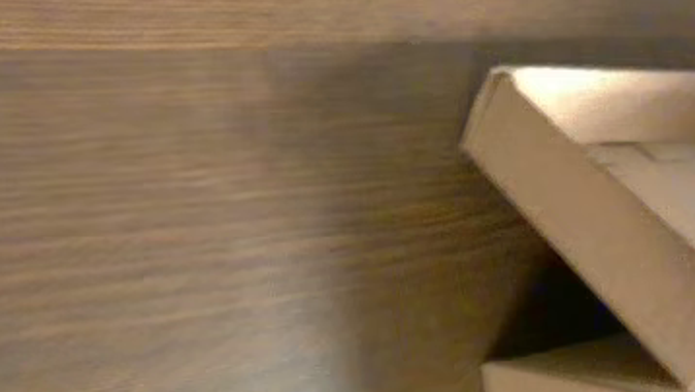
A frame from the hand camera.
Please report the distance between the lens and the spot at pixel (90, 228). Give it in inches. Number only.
8.6
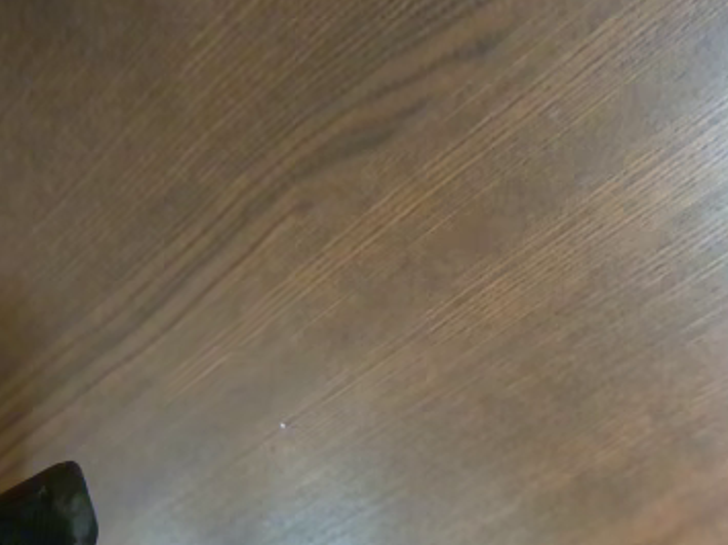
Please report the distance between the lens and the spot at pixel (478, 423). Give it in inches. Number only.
12.3
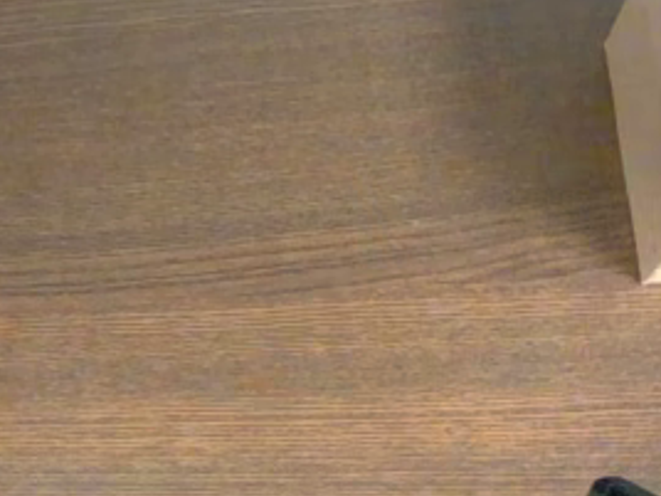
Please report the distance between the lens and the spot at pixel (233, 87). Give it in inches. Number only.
17.2
